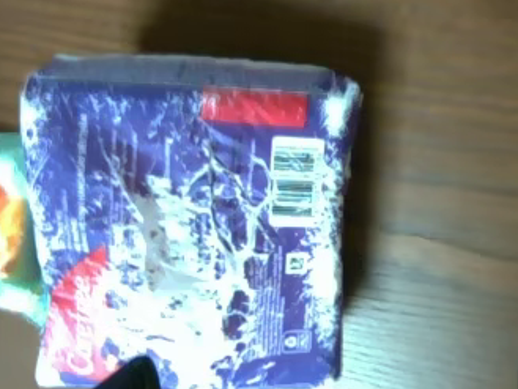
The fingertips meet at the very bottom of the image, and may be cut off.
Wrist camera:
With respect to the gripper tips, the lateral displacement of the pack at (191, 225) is 1.9 in to the left.
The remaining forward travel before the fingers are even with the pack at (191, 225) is 3.7 in.
